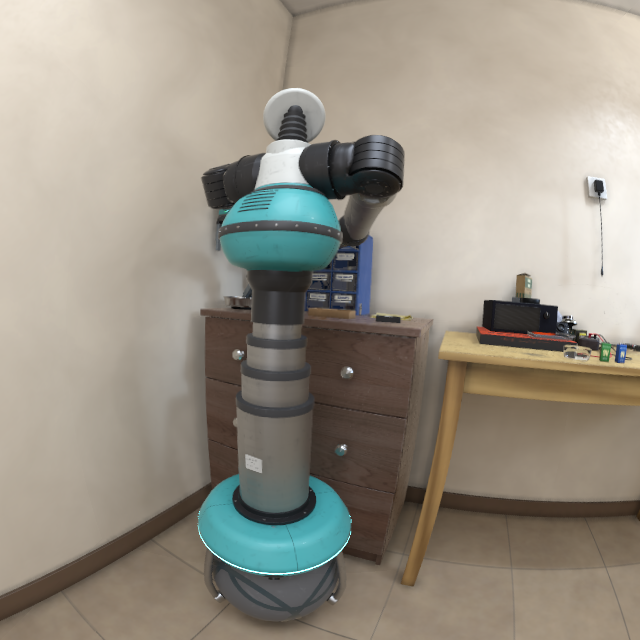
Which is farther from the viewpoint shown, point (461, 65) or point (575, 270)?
point (461, 65)

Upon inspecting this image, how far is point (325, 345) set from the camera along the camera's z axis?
33.79 inches

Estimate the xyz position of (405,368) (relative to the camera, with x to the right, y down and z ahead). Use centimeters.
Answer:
(21.1, 12.0, 77.4)

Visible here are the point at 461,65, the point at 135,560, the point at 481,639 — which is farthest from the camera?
the point at 461,65

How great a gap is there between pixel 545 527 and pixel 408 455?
2.447 feet

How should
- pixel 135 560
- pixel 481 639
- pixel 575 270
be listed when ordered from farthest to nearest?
1. pixel 575 270
2. pixel 135 560
3. pixel 481 639

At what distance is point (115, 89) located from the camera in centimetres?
61.5

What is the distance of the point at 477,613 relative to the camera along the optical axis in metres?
0.578

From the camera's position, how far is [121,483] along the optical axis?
775 millimetres

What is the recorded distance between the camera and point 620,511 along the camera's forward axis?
80.0cm

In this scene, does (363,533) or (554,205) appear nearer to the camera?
(363,533)

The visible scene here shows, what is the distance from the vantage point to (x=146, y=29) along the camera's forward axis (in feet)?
2.029

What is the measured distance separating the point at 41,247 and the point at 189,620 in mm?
1023

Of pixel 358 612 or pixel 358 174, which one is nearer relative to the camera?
pixel 358 174

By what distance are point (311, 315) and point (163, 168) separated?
662 millimetres

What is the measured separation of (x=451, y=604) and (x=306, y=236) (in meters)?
1.067

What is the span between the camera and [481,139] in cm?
103.0

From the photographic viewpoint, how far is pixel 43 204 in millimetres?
527

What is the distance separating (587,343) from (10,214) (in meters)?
1.561

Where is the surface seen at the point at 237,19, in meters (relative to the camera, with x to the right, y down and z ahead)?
(-0.365, -1.329, 0.955)

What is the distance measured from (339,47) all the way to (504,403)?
181.4cm

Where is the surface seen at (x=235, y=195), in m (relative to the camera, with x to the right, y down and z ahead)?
(-0.180, -0.266, 0.639)

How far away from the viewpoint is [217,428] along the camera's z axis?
104.1 cm
